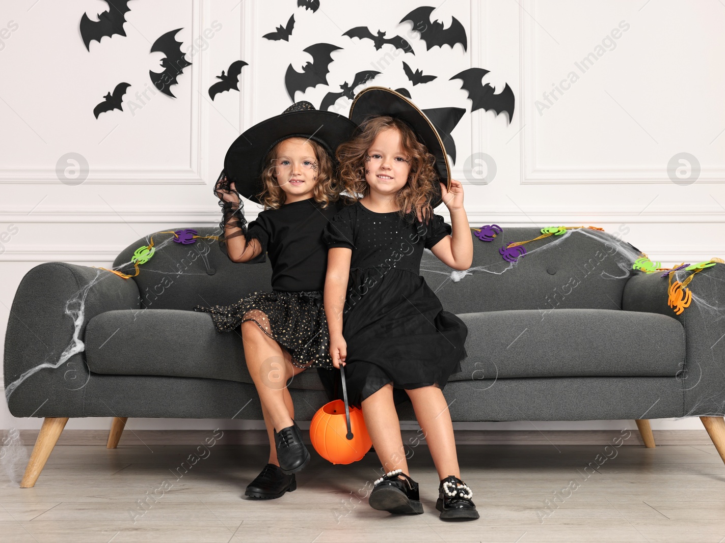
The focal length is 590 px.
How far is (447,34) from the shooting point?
2.34m

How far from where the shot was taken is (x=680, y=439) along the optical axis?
2.21m

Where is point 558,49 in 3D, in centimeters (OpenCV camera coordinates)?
(79, -89, 234)

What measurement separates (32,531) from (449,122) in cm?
181

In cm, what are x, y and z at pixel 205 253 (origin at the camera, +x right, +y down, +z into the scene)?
(-57, -6, 215)

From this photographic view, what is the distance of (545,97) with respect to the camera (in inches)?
92.1

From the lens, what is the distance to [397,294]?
149cm

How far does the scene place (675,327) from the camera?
4.97 ft

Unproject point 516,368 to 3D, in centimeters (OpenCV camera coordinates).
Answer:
(39, 25, 149)

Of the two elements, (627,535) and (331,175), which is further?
(331,175)

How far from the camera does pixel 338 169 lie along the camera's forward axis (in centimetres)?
164

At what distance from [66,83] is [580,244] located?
2.11 metres

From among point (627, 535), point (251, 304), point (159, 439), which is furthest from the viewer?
point (159, 439)

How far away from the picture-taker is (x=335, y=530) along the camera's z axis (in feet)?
3.82

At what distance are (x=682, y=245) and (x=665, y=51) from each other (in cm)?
78

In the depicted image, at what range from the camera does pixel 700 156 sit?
231 centimetres

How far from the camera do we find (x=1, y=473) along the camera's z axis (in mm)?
1721

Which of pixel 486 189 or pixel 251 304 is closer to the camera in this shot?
pixel 251 304

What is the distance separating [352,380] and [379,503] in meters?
0.28

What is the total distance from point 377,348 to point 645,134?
1.61 m

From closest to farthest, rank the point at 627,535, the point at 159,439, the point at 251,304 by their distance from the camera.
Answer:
1. the point at 627,535
2. the point at 251,304
3. the point at 159,439

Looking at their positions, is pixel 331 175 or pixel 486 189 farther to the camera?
pixel 486 189

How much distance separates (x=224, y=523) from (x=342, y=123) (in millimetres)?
1027
